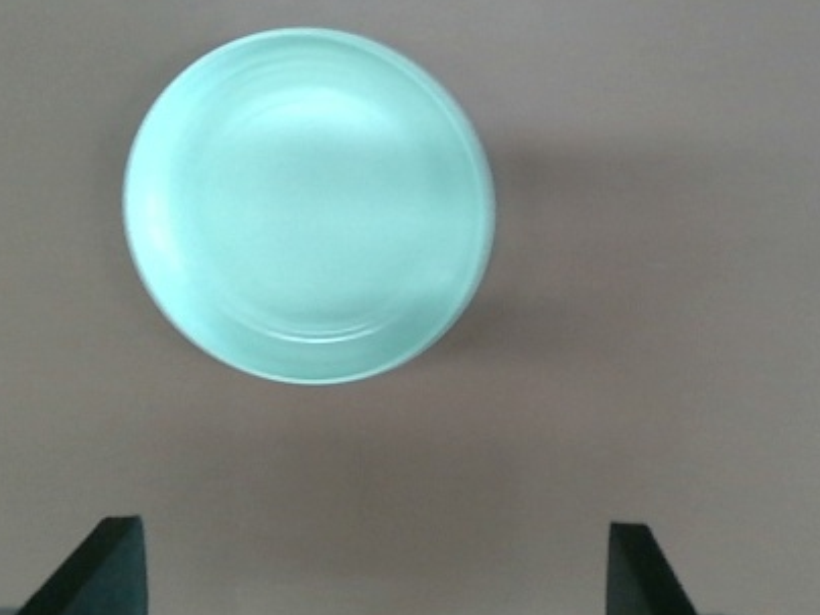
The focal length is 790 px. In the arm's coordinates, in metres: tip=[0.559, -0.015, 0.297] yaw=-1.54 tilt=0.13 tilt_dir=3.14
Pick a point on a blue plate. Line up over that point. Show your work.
Blue plate: pixel (311, 189)
Going straight down, the gripper lands at: (413, 232)
Gap right in the picture ≈ -0.057 m
Gap up in the picture ≈ 0.025 m
Picture right, in the arm's axes = (cos(yaw), sin(yaw)) = (cos(-1.54), sin(-1.54)) = (0.031, -1.000)
Picture up, in the arm's axes = (-sin(yaw), cos(yaw)) = (1.000, 0.031)
Move = gap right * picture right + gap up * picture up = -0.057 * (0.031, -1.000) + 0.025 * (1.000, 0.031) = (0.023, 0.058) m
Target = tip + move = (0.559, -0.015) + (0.023, 0.058) = (0.582, 0.043) m
Length of the move = sqrt(0.023^2 + 0.058^2) = 0.062 m
Lined up to begin with (within 0.02 m)? 0.062 >= 0.02, so no
